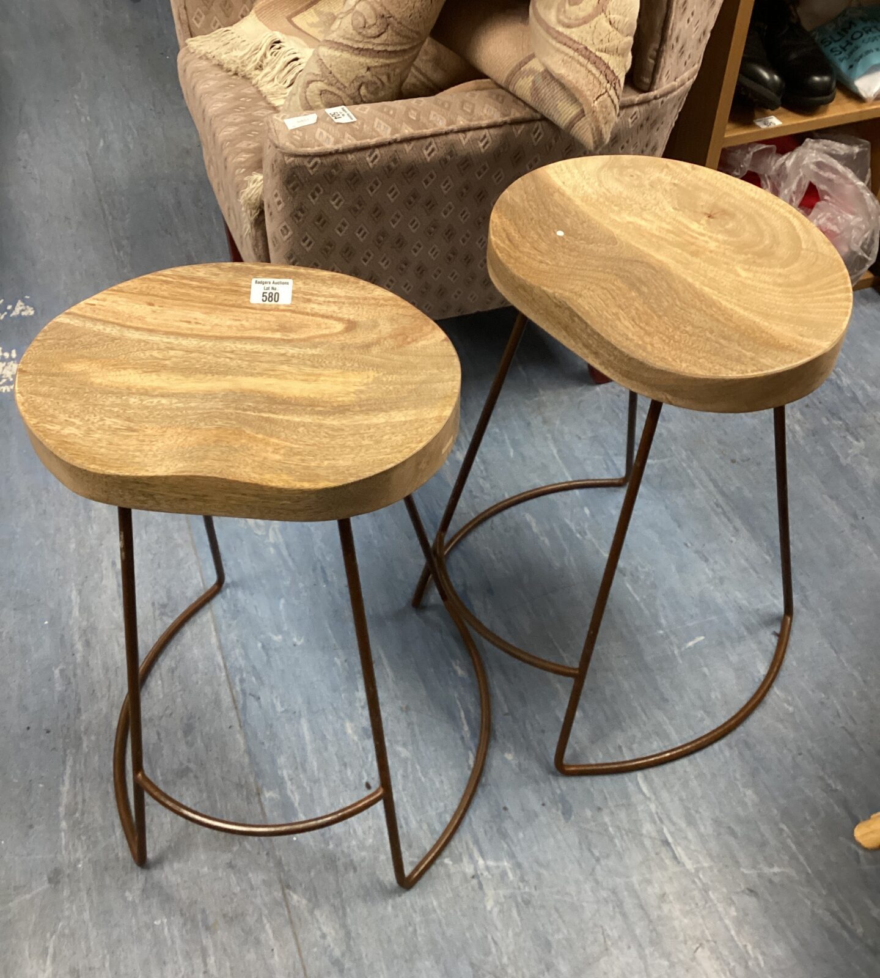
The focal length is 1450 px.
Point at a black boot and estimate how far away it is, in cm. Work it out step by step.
Location: (758, 71)
Edge pixels: (752, 19), (764, 107)
Size in the image = √((764 − 752)² + (107 − 19)²) = 89 px
Actual size ≈ 13.9 cm
Distance = focal length × actual size / size in the image = 1450 × 13.9 / 89 = 226.5 cm
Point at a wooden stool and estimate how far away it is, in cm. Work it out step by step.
Location: (245, 450)
Edge pixels: (197, 269), (402, 885)
Size in the image = √((402 − 197)² + (885 − 269)²) = 649 px
Actual size ≈ 63.5 cm
Distance = focal length × actual size / size in the image = 1450 × 63.5 / 649 = 141.9 cm
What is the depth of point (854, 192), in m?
2.42
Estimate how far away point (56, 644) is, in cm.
190.9
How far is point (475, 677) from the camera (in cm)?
188.5
